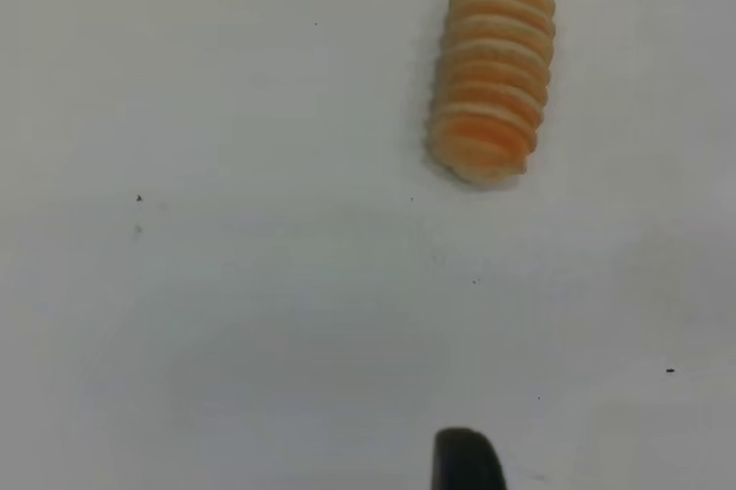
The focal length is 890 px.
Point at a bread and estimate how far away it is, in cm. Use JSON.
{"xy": [496, 45], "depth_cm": 50.4}
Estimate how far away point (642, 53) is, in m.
0.549
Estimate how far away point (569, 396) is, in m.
0.451
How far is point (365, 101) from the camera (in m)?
0.535
